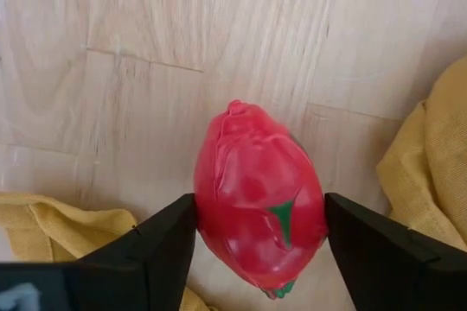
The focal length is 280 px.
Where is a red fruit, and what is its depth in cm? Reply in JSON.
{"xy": [259, 199], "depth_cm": 8.4}
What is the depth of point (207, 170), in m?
0.090
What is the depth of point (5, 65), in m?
0.108
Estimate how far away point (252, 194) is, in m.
0.085
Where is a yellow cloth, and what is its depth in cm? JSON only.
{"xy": [55, 231], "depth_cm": 11.6}
